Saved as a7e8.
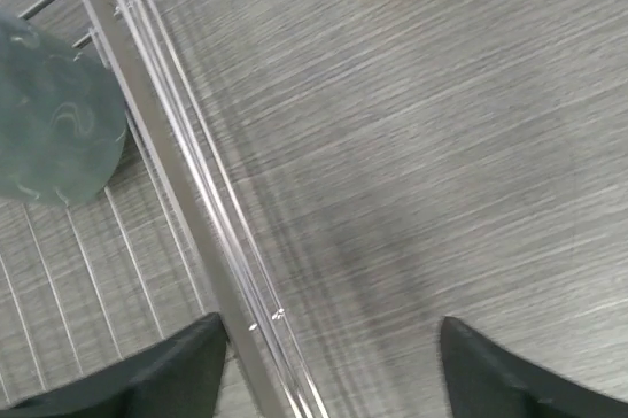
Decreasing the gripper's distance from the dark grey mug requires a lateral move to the left.
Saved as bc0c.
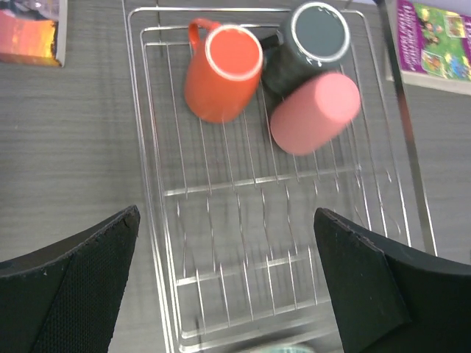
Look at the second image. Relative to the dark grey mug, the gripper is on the left.
